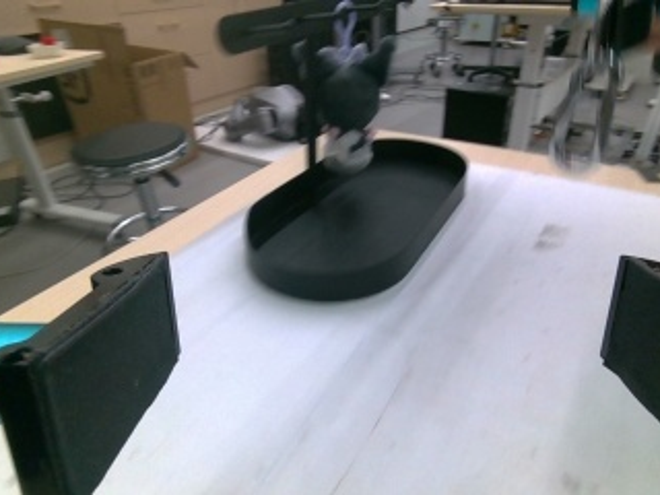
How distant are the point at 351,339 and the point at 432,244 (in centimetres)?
13.9

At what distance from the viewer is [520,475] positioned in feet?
0.731

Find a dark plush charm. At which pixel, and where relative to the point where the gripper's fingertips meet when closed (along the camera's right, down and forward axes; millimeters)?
(351, 79), offset (7, -165, 305)

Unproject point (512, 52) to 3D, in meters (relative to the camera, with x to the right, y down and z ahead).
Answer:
(1.604, -1.712, 3.855)

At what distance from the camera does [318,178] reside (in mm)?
497

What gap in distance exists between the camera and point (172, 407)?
0.271 m

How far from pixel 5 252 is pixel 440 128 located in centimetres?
214.2

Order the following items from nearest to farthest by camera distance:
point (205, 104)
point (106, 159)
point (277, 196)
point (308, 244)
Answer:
point (308, 244) < point (277, 196) < point (106, 159) < point (205, 104)

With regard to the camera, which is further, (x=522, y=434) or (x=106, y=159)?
(x=106, y=159)

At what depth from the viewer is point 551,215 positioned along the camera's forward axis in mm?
440

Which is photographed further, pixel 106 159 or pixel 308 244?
pixel 106 159

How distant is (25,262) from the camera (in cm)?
163.7

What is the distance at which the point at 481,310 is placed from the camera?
328 mm

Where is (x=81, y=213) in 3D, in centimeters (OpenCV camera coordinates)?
(-98.0, -13.5, 179.3)

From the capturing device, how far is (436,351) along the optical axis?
0.973 feet

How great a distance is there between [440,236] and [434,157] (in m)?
0.151

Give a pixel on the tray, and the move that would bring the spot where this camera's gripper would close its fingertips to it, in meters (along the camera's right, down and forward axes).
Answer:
(361,234), offset (0.017, -0.020, 0.313)

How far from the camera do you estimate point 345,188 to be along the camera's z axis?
0.508 meters

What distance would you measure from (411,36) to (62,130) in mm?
3369
